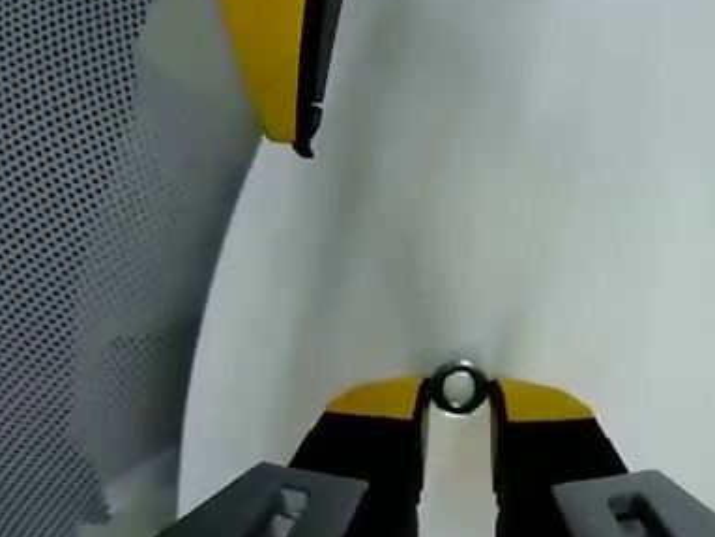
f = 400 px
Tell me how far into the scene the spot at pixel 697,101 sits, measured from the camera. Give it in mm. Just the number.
115

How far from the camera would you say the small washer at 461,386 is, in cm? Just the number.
12

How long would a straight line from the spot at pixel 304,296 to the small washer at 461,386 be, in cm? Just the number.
6

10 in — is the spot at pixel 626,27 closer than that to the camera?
Yes.

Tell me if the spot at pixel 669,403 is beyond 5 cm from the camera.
Yes.

